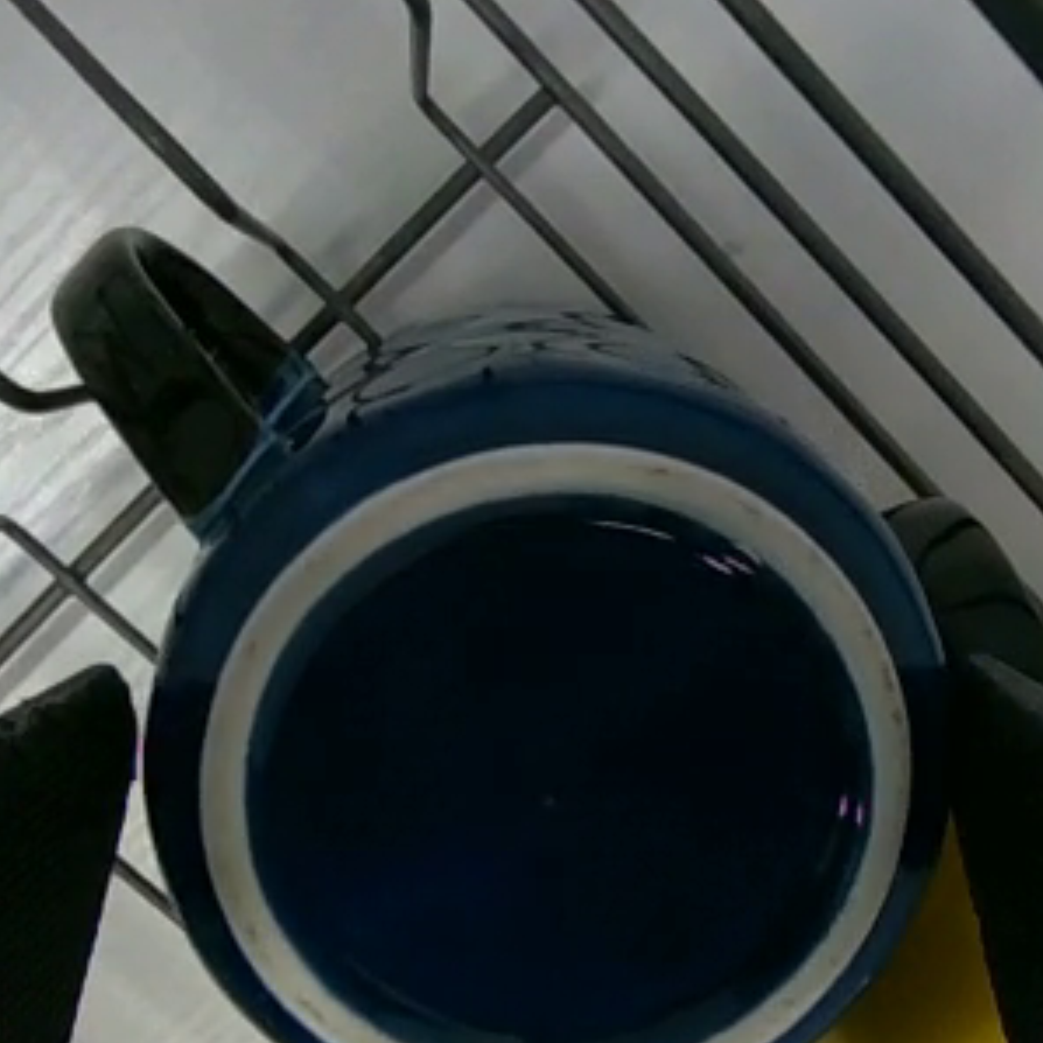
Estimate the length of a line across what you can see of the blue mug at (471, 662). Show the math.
True size ≈ 7.4 cm
Edges: (148, 724), (915, 577)
Size in pixels = sqrt((915 - 148)^2 + (724 - 577)^2) = 781 px
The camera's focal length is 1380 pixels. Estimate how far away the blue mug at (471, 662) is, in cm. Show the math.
Distance = focal length * true size / size in pixels = 1380 * 7.4 / 781 = 13.1 cm
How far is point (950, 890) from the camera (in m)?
0.159
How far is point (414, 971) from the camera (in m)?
0.135
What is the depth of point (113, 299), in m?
0.155
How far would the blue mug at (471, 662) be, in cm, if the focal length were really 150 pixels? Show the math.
Distance = focal length * true size / size in pixels = 150 * 7.4 / 781 = 1.4 cm
